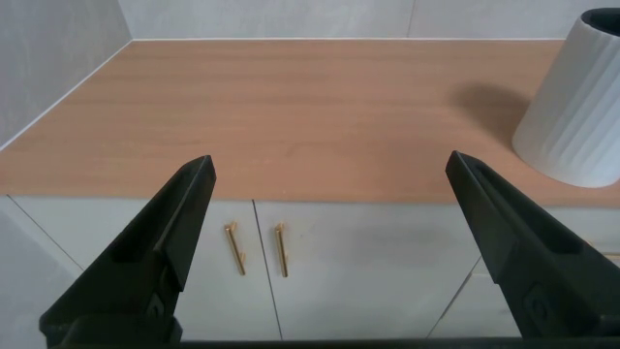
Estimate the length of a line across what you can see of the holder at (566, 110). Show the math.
Physical size ≈ 19.6 cm
Opposite edges: (566, 39), (566, 182)
Size in the image = 182 - 39 = 143 px
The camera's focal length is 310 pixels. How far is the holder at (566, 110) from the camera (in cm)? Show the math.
Distance = focal length × physical size / size in the image = 310 × 19.6 / 143 = 42.5 cm
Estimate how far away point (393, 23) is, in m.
0.85
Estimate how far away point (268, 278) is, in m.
0.68
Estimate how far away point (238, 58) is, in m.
0.79
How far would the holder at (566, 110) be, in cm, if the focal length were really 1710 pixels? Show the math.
Distance = focal length × physical size / size in the image = 1710 × 19.6 / 143 = 234.4 cm
